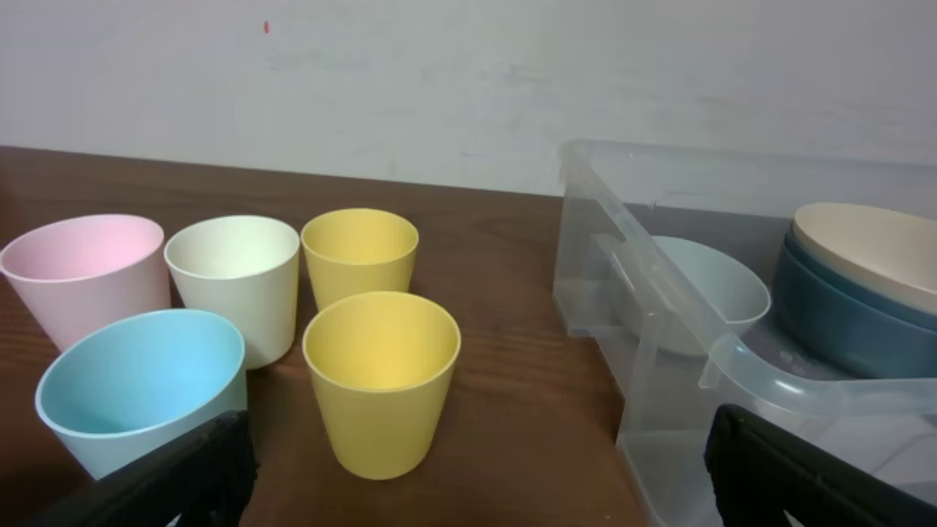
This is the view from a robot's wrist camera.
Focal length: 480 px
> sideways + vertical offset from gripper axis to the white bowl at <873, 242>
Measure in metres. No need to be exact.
The alignment correction needed for the white bowl at <873, 242> in the end effector's frame is 0.32 metres to the right and 0.07 metres down.
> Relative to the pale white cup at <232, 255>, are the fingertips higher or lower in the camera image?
In the camera image, the fingertips appear lower than the pale white cup at <232, 255>.
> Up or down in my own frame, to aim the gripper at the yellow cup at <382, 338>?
To aim directly at the yellow cup at <382, 338>, the end effector must shift, in its own frame, down.
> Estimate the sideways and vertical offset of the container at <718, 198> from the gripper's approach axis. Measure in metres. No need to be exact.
The in-plane displacement from the gripper axis to the container at <718, 198> amounts to 0.21 metres to the right and 0.05 metres down.
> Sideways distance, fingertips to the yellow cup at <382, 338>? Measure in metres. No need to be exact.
In the left-right direction, the yellow cup at <382, 338> is displaced from the claw by 0.05 metres to the left.
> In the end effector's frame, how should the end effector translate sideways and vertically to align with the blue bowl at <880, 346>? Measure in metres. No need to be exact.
To line the gripper up with the blue bowl at <880, 346> in its own frame, it should move 0.29 metres to the right and 0.13 metres down.
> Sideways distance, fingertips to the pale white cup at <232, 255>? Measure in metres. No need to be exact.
In the left-right direction, the pale white cup at <232, 255> is displaced from the claw by 0.16 metres to the left.
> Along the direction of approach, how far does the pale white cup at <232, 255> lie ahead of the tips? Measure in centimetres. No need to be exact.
Looking down the gripper's axis, the fingertips are behind the pale white cup at <232, 255> by 22 centimetres.
